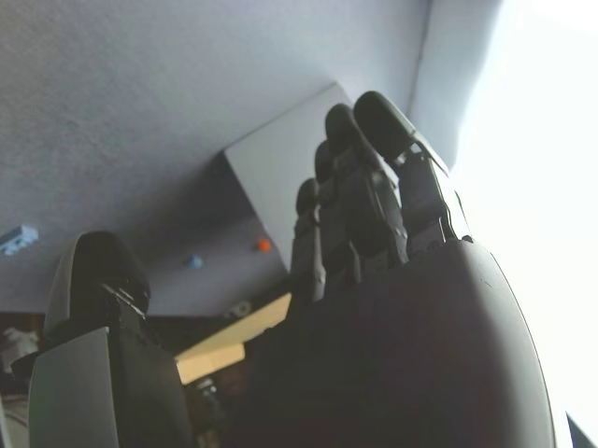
Please verify whether the lens is less than 30 cm from the spot at (x=131, y=34). Write 1 for yes and 0 for no.
1

Q: distance between the spot at (x=271, y=31) and the spot at (x=296, y=43)?
2.8 cm

Find the distance between the spot at (x=276, y=83) and the camera.
28.4 cm

Could you figure out which of the spot at (x=151, y=68) and the spot at (x=296, y=43) is farther away?
the spot at (x=296, y=43)

How far off is the spot at (x=25, y=166) from whoever took this picture?
23.1 cm

depth of the spot at (x=271, y=31)
23.9 cm

Find the depth of the spot at (x=493, y=43).
23.6 cm

